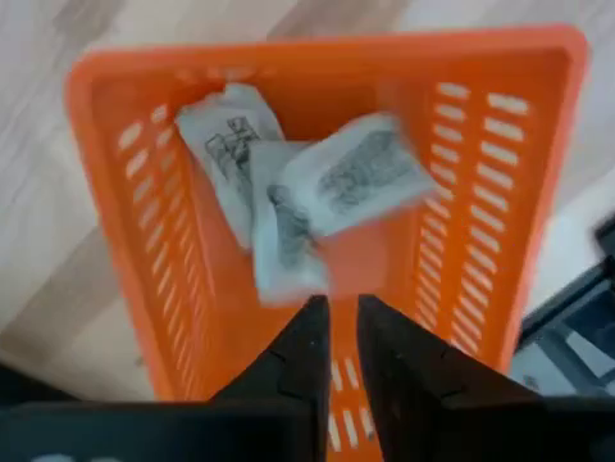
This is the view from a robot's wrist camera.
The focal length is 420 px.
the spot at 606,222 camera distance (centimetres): 19.3
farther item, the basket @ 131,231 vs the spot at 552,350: spot at 552,350
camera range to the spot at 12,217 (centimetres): 14.2
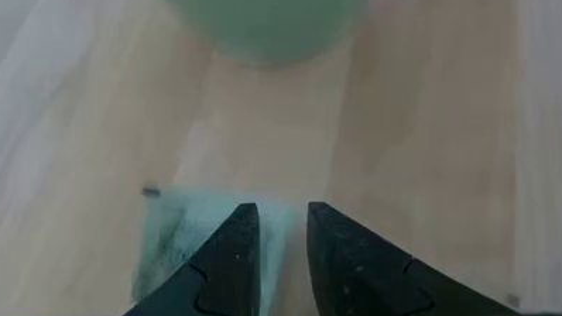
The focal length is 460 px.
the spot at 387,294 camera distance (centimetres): 6.7
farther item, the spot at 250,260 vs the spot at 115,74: spot at 115,74
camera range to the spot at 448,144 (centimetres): 13.1
